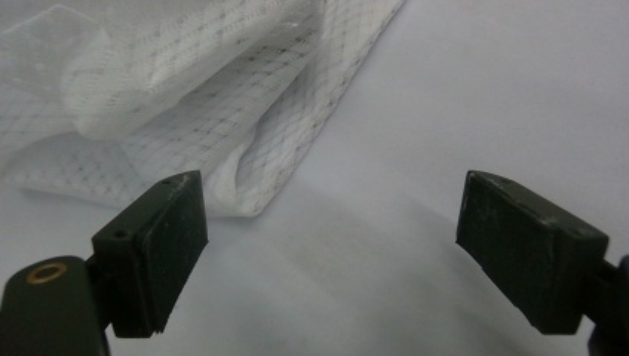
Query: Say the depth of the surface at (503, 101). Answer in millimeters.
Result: about 137 millimeters
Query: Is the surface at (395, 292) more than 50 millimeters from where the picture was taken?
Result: yes
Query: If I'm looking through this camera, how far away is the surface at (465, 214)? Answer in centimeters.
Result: about 8.9 centimeters
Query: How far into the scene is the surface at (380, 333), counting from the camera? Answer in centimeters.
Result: about 10.5 centimeters
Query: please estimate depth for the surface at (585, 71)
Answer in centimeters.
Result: about 13.7 centimeters
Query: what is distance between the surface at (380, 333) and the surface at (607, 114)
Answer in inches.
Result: about 4.8 inches
